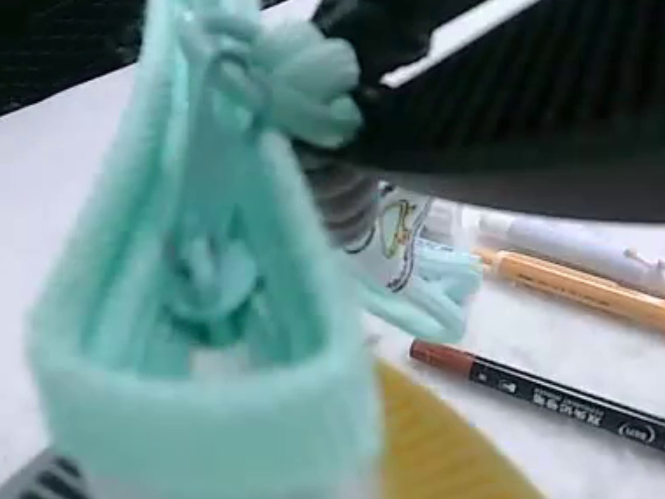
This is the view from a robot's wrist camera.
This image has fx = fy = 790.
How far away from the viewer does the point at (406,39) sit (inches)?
The estimated depth of the point at (406,39) from the camera is 4.8 in.
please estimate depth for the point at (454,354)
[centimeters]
Relative to the camera, the point at (454,354) sits at a depth of 32.1 cm.
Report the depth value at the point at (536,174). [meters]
The camera is separated from the point at (536,174) by 0.079 m.
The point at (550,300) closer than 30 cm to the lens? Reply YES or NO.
NO.
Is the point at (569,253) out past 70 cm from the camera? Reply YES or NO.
NO.
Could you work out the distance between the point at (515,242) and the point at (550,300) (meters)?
Between the point at (515,242) and the point at (550,300), the distance is 0.032 m.
